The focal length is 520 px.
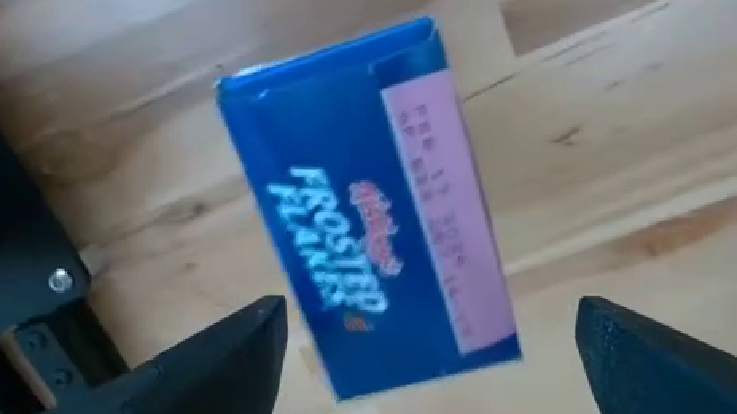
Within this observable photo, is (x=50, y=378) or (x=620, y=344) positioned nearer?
(x=620, y=344)

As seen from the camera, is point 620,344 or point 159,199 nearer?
point 620,344

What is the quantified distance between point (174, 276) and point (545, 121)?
17.9 cm

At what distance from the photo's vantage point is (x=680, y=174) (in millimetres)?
212

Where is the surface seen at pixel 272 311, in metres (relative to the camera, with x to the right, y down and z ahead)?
(-0.018, 0.019, 0.096)

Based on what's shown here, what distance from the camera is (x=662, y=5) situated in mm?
195

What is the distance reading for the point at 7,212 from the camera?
212 mm

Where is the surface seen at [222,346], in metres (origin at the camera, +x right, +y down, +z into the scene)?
(-0.022, 0.021, 0.078)

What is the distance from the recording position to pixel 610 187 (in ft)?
0.709

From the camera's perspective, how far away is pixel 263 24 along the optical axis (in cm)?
20.7

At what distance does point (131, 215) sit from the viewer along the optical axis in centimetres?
23.4

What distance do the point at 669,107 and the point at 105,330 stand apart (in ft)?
0.897

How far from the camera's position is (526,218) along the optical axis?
22.3 cm

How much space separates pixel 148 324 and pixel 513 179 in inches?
7.23

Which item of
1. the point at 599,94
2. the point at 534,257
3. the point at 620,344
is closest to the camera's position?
the point at 620,344

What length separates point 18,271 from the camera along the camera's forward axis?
0.216 m

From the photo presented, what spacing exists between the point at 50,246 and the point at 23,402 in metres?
0.094
